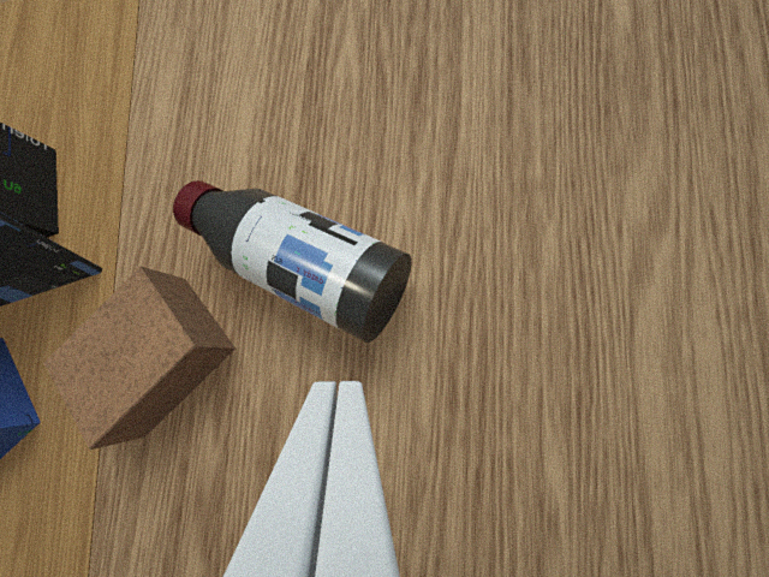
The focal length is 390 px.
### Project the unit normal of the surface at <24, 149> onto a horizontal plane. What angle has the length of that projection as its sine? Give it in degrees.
90

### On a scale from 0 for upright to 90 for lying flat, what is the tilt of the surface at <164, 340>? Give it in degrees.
90

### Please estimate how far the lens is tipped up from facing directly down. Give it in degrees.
17

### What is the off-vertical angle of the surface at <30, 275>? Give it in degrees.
17

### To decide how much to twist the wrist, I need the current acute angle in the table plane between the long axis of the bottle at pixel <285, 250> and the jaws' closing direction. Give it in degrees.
28

